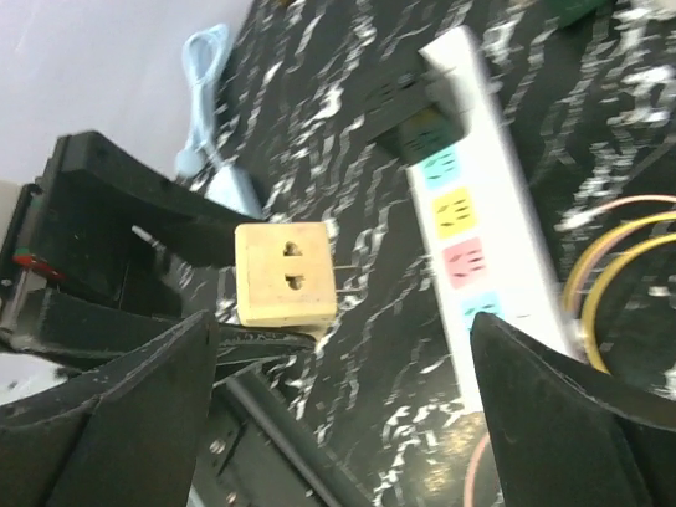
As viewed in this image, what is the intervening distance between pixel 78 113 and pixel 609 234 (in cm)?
64.3

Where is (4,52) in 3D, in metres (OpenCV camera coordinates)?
(-0.389, -0.234, 0.573)

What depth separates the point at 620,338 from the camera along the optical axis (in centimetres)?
30.9

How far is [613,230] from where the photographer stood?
323 millimetres

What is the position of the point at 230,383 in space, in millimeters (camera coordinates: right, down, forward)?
(-120, 146, 546)

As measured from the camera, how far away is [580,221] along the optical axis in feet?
1.10

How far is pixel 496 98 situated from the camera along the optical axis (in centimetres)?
39.9

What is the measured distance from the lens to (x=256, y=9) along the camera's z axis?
657 mm

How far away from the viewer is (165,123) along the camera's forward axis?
72.6 cm

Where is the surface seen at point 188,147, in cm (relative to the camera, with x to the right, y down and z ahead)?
(-19.9, -14.1, 65.1)

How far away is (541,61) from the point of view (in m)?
0.38

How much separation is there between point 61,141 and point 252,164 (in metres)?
0.40

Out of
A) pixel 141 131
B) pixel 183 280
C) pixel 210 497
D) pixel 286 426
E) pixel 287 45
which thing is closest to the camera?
pixel 286 426

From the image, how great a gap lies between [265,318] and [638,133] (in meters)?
0.28

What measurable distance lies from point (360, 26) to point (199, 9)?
0.944 ft

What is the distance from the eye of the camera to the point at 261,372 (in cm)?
52.1

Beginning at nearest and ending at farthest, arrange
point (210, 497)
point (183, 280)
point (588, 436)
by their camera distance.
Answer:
point (588, 436), point (210, 497), point (183, 280)

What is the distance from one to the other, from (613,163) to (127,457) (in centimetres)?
34.8

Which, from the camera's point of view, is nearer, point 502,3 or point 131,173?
point 131,173

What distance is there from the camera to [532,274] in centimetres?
32.4

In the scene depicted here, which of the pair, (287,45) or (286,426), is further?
(287,45)

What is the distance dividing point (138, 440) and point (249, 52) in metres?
0.64

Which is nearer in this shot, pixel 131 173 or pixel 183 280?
pixel 131 173
